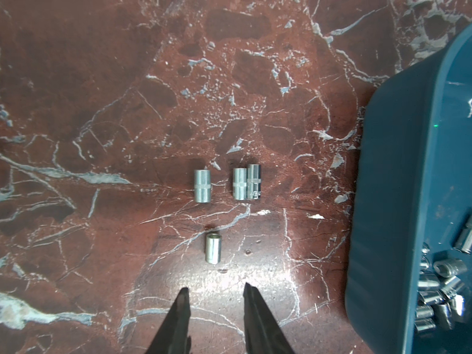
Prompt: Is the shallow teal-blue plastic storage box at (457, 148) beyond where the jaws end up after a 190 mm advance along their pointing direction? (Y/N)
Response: N

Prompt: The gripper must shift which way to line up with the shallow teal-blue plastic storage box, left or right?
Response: right

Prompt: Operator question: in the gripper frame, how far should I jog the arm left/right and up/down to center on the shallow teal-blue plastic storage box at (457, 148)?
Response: 229 mm right; 26 mm up

